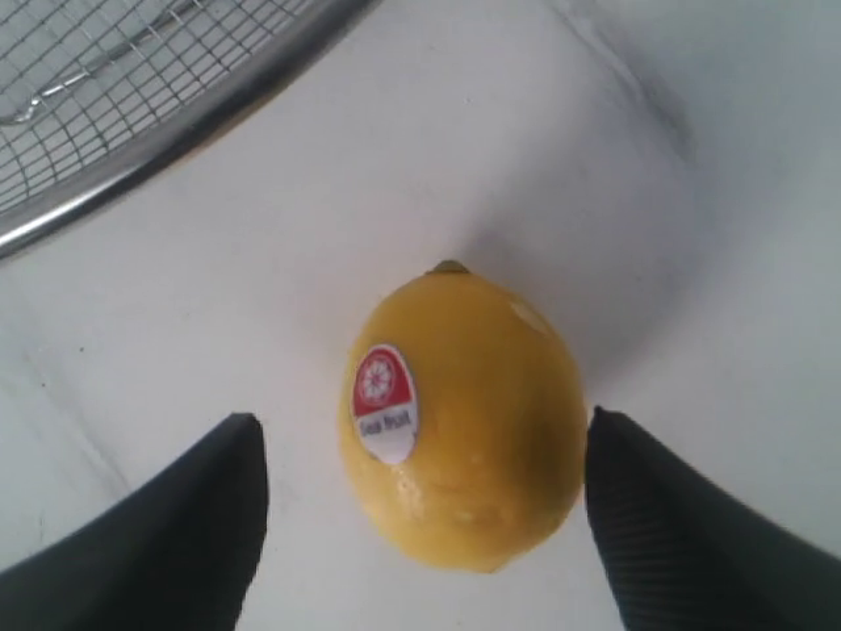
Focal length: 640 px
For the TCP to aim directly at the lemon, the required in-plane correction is 0.3 inches to the right and 0.2 inches up.
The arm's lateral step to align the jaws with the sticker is 0.3 inches to the left.
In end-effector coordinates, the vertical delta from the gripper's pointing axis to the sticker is 0.2 inches up.
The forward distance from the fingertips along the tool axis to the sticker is 0.4 inches.
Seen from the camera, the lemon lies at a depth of 4.8 inches.
